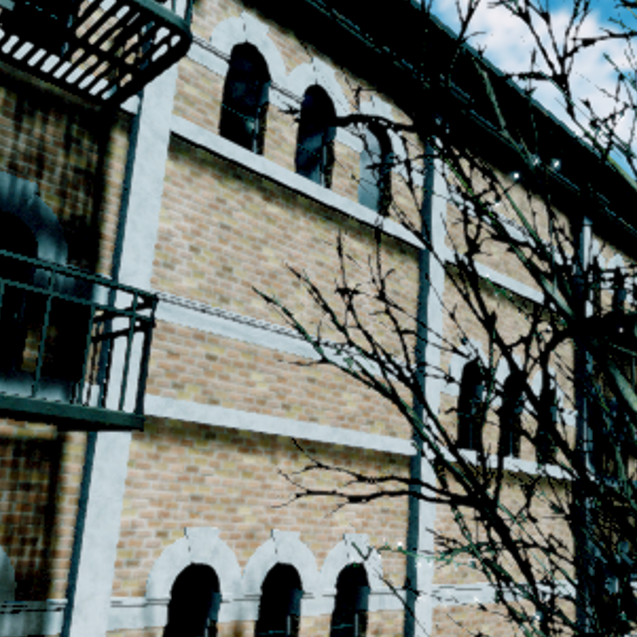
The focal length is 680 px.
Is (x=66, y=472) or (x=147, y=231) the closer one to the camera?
(x=66, y=472)

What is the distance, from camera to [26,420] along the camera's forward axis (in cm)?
461

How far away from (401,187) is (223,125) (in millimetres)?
2552

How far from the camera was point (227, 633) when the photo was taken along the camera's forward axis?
5.78m

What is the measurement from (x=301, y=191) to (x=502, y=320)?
3996mm

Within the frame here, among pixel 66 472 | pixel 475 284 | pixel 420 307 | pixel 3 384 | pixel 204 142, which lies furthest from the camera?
pixel 420 307

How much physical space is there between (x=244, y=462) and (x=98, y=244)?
2.34 metres

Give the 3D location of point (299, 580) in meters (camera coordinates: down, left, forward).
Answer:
(2.55, 0.20, 6.46)

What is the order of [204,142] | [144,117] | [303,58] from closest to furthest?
[144,117], [204,142], [303,58]

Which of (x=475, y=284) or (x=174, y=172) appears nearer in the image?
(x=475, y=284)

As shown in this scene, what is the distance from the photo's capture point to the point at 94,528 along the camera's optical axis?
490 cm

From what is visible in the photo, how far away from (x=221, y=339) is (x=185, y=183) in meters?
1.45

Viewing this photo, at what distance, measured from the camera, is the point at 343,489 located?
7024 mm

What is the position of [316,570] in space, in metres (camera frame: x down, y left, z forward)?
(2.49, 0.04, 6.59)

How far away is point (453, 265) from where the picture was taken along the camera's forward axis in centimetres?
893

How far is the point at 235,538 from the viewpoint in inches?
236

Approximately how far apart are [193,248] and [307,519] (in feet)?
9.39

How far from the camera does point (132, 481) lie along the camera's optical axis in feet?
17.5

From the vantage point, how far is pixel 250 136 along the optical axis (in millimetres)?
6991

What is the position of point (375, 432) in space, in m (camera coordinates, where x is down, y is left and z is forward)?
(1.27, -0.61, 7.49)

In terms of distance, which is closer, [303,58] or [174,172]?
[174,172]

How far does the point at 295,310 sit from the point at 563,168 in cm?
670

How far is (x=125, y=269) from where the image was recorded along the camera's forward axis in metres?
5.39
